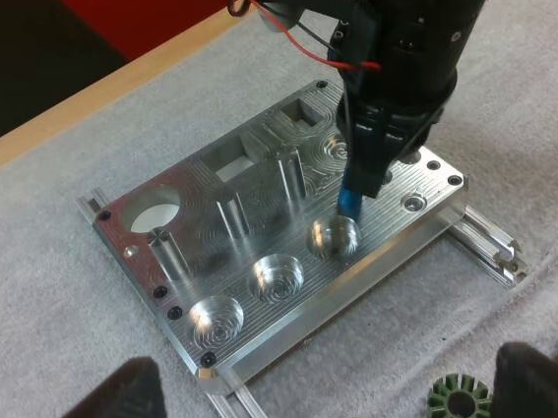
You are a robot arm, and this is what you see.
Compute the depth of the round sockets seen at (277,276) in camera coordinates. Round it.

approximately 0.41 metres

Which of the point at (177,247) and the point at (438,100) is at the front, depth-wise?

the point at (438,100)

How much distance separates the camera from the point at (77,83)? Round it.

approximately 1.01 metres

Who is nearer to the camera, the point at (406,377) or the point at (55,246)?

the point at (406,377)

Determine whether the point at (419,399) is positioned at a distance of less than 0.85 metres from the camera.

yes

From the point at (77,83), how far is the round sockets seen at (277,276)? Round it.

approximately 0.73 metres

